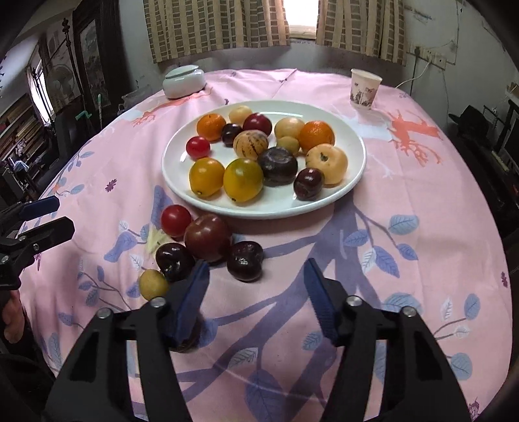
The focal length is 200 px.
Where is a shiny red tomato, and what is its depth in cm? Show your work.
Position in the image: (176, 220)
Endpoints: (167, 235), (182, 205)
Apparent size = sqrt((182 - 167)^2 + (235 - 205)^2) = 34 px
True size: about 3.1 cm
Distance from the camera = focal length * true size / apparent size = 200 * 3.1 / 34 = 18.2 cm
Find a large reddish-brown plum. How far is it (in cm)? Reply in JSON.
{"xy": [208, 238], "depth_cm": 14.9}
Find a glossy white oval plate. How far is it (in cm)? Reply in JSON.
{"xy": [350, 182], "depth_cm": 16.9}
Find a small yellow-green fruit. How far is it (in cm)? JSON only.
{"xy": [153, 285], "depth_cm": 13.2}
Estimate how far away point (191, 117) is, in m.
0.358
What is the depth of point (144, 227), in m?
0.195
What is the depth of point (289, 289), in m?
0.147
